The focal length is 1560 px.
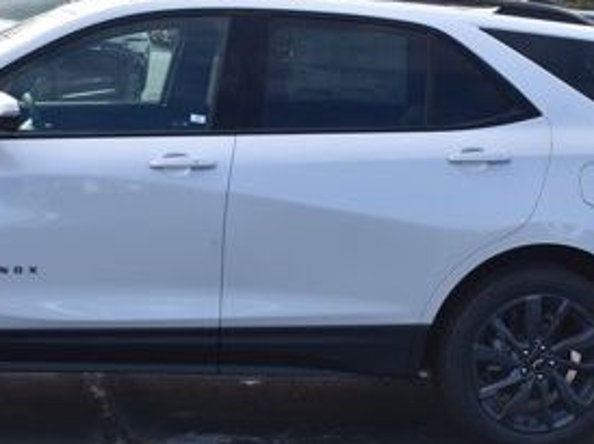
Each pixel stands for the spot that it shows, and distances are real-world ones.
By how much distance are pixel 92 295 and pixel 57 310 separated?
0.14 meters

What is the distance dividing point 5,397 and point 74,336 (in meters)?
0.91

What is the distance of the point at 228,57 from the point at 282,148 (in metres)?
0.43

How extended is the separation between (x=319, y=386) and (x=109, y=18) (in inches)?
83.5

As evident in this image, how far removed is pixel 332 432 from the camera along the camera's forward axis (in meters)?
6.50

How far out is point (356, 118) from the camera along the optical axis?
616 cm

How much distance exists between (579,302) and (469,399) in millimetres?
583

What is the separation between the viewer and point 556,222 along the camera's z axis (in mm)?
6188

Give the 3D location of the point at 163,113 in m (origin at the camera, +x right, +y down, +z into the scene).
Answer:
(-0.51, -0.42, 6.02)

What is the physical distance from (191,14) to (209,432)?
1686 mm

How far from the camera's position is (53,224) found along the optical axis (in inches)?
229

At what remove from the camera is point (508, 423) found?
6.29m

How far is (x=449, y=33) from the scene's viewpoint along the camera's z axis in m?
6.32

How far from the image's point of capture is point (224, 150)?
5.96m

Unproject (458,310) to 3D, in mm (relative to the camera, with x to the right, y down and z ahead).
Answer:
(633, 350, 6230)

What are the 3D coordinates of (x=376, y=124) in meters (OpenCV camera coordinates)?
(0.31, -0.38, 6.16)

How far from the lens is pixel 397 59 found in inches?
247

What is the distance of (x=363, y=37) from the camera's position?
6.25m
